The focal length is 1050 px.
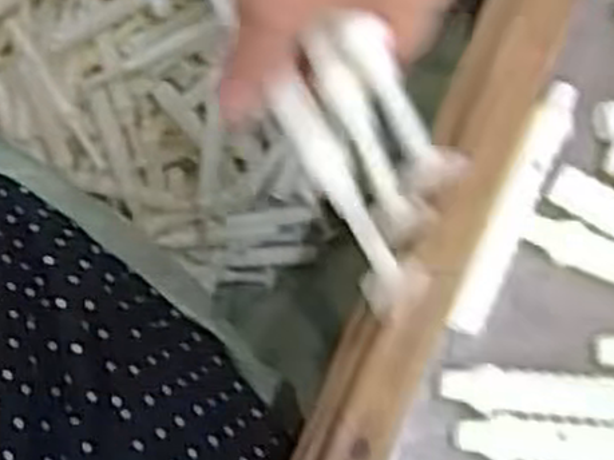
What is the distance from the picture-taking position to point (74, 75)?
0.735 meters

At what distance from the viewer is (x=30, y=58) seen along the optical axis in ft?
2.372

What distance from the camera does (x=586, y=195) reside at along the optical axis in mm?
368

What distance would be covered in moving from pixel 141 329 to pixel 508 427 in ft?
0.561

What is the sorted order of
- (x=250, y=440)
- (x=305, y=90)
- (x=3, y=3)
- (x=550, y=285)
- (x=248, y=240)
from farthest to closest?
(x=248, y=240)
(x=3, y=3)
(x=250, y=440)
(x=550, y=285)
(x=305, y=90)

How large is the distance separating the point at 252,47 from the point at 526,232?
4.73 inches

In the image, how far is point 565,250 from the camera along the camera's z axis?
14.70 inches

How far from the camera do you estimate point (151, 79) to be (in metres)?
0.750

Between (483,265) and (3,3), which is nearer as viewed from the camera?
(483,265)

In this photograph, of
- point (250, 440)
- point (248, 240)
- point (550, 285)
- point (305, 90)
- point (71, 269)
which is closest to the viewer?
point (305, 90)

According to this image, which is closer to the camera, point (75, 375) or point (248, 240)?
point (75, 375)

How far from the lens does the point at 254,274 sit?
831mm

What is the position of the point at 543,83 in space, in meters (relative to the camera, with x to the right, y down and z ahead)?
(0.080, -0.051, 0.373)

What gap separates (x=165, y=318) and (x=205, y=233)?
33.5 centimetres

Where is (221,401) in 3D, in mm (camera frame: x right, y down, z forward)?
(-38, 76, 471)

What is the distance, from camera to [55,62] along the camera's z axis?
73.1 centimetres

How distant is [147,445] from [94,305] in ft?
0.202

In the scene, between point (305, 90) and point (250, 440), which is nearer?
point (305, 90)

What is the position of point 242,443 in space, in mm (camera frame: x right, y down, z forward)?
(-29, 93, 467)

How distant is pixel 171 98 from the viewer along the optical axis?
2.503 ft

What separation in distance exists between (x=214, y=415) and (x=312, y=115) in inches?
7.12

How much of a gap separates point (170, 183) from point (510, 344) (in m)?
0.479

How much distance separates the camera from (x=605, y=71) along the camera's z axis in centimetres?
39.0
